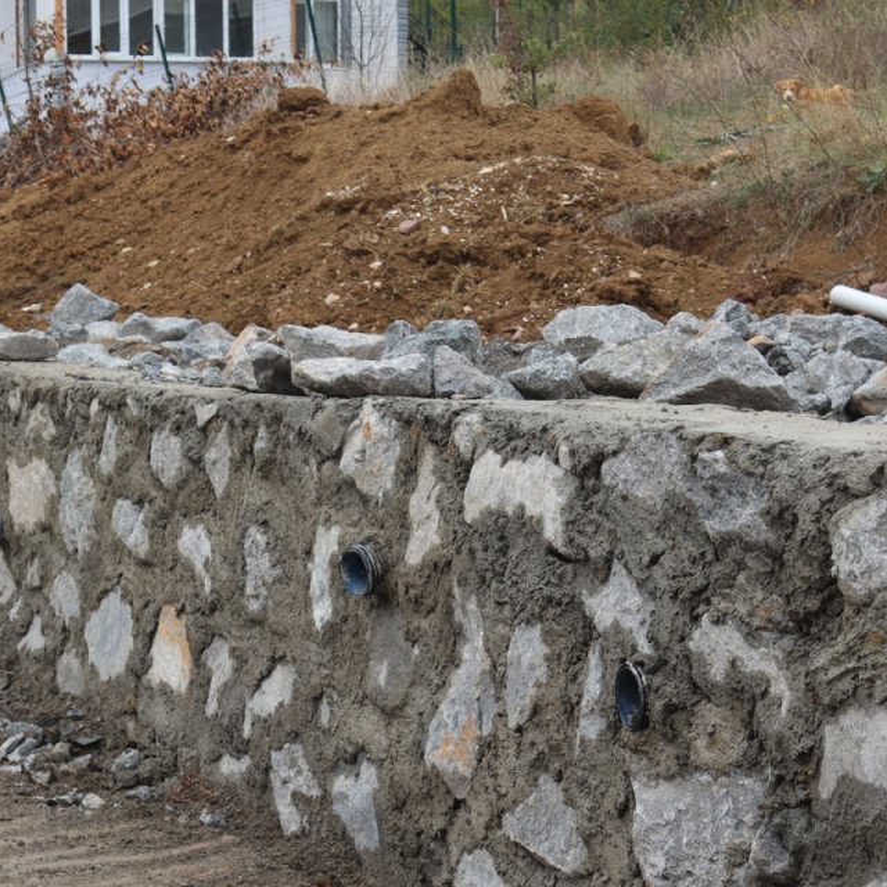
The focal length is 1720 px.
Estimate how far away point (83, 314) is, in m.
7.871
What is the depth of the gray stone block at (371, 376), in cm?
354.5
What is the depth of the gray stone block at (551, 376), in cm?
368.8
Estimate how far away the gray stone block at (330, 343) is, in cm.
437.5
